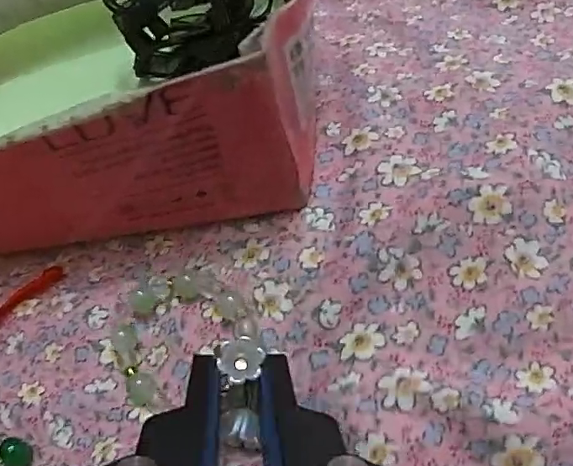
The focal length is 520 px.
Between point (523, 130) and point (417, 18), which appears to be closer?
point (523, 130)

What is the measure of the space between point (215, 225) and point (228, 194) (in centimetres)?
1.5

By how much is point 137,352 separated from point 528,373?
0.332ft

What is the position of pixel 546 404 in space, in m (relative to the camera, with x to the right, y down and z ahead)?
(0.058, 0.037, 0.099)

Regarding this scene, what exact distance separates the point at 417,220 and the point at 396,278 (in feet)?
0.06

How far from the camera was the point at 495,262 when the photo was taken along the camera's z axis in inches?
4.84

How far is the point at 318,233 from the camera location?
146 millimetres

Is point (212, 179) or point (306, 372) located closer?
point (306, 372)

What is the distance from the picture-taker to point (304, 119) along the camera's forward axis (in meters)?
0.15

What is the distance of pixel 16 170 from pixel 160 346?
0.07 m

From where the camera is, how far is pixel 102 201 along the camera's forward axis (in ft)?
0.48

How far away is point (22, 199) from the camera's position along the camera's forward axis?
141 mm

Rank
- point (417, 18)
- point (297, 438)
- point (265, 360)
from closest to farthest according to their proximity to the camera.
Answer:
point (297, 438) < point (265, 360) < point (417, 18)

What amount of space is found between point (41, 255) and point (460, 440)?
0.15 m

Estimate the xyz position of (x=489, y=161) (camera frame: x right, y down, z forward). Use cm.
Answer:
(5.9, -2.1, 14.0)

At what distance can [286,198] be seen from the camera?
151 mm

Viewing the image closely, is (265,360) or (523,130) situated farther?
(523,130)

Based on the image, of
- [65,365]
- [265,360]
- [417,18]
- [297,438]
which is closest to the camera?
[297,438]

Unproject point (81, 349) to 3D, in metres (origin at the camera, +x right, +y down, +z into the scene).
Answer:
(-0.060, 0.034, 0.140)

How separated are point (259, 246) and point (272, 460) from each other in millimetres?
76

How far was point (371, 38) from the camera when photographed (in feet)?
0.65

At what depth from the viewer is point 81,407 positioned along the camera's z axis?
12.8 centimetres

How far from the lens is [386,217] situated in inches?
5.58
